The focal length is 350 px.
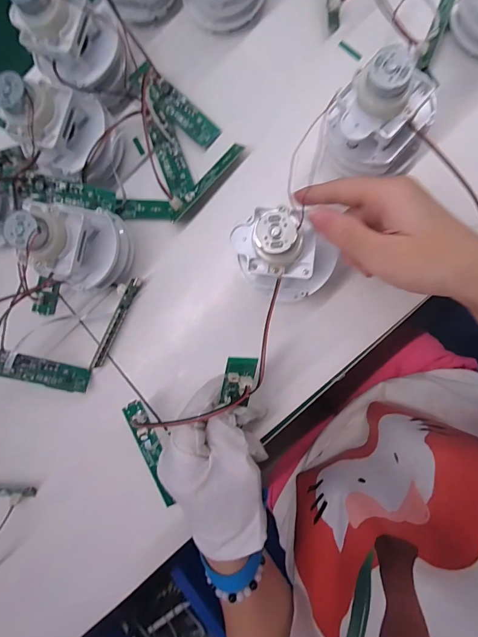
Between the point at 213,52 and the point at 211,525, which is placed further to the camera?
the point at 213,52

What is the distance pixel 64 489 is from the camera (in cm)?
34.2

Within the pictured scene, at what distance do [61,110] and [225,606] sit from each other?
413 mm

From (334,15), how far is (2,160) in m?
0.304

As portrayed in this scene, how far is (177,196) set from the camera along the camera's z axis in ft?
0.936

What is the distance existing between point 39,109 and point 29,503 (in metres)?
0.318

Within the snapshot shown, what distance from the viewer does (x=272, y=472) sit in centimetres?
47.9

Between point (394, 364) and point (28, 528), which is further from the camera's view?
point (394, 364)

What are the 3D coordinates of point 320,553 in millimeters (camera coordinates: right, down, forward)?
(70, 199, 300)

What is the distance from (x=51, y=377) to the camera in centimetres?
28.9

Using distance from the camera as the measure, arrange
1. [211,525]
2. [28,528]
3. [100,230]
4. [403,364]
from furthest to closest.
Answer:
[403,364] > [28,528] > [100,230] > [211,525]

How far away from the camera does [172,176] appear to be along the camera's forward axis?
29.1 cm

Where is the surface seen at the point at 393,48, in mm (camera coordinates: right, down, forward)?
(85, -148, 178)

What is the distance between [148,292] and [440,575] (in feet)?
0.898

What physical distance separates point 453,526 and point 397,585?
5.3 centimetres

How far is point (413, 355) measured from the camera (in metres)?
0.432

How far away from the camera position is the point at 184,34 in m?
0.309

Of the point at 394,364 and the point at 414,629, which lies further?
the point at 394,364

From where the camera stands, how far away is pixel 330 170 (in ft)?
0.771

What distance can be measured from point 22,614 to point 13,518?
0.321ft

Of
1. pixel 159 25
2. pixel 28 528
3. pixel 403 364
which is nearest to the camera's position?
pixel 159 25

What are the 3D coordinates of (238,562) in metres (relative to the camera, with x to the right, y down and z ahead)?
(0.001, 0.172, 0.254)

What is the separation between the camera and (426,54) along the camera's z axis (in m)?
0.246
